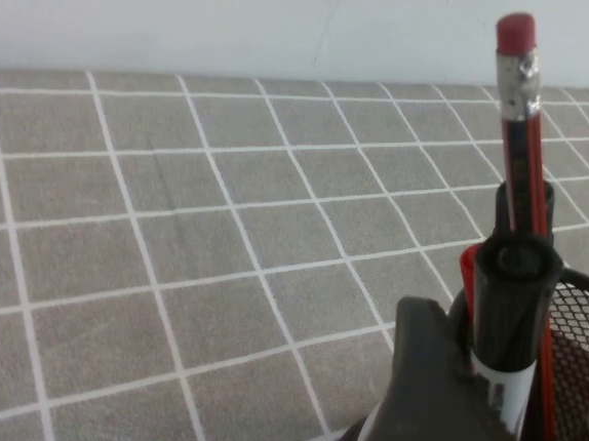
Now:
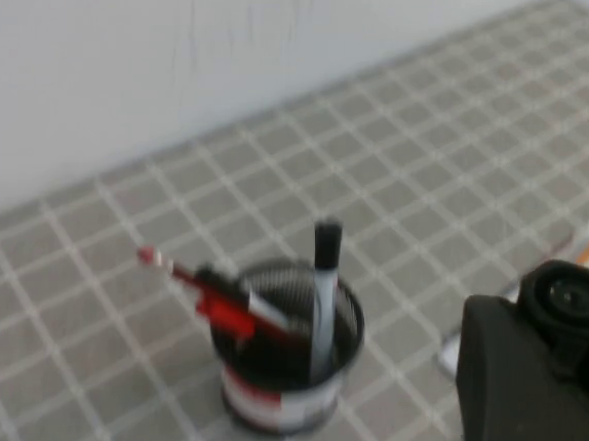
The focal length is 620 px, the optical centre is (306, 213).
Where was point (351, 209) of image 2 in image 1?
hidden
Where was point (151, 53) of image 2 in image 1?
out of view
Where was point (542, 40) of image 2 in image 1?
out of view
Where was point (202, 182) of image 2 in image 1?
[334, 155]
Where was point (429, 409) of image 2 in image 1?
out of view
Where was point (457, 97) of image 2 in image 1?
out of view
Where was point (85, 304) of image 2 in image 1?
[125, 262]
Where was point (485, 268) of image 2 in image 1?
out of view
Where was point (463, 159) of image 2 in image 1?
out of view
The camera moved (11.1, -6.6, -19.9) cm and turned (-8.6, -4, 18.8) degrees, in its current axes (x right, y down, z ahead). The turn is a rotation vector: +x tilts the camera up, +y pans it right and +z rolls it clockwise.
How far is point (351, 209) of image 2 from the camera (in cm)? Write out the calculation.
In image 1: hidden, so can't triangulate
Depth by eye ~ 54.1 cm
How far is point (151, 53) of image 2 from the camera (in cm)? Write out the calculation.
In image 1: out of view, so can't triangulate
Depth by eye ~ 49.4 cm
